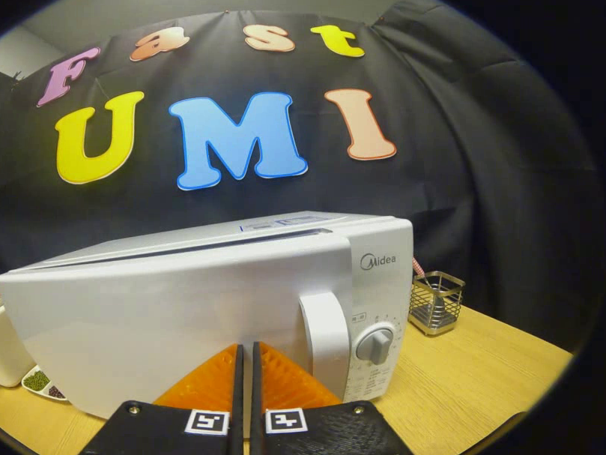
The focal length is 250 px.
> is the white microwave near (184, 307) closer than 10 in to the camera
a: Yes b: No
a
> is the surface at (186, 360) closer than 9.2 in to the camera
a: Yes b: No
a
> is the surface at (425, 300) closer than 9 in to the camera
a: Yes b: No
b
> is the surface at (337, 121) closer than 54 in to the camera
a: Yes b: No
a
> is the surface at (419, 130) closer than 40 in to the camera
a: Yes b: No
a
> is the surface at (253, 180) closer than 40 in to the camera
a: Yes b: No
a
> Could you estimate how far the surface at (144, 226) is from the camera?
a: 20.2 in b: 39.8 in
a
